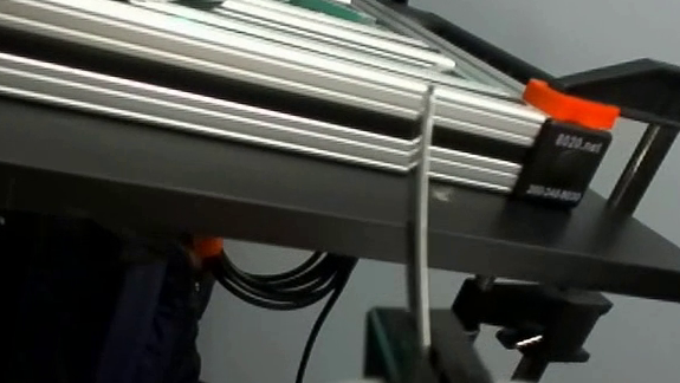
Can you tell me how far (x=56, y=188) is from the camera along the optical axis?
251mm

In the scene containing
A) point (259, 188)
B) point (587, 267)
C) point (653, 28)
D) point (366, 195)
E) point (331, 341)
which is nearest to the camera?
point (259, 188)

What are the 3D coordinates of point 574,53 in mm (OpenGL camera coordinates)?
(347, 204, -1376)

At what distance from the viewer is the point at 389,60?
39.1 centimetres

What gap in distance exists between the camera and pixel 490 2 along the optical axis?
1381mm

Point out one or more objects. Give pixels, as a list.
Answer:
- spatula [419,219]

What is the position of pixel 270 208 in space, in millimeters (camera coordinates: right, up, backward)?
(-23, -6, -286)

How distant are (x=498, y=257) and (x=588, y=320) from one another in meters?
0.160

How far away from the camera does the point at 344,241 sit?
0.997 ft

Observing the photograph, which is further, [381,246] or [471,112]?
[471,112]

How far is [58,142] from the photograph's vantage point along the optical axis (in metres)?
0.270

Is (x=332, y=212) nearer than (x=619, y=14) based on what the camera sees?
Yes

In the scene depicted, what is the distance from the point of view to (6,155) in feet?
0.810

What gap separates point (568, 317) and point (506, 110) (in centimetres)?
14.6

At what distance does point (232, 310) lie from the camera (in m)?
1.537

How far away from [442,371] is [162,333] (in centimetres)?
123.7

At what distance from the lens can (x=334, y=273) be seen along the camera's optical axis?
0.783 metres
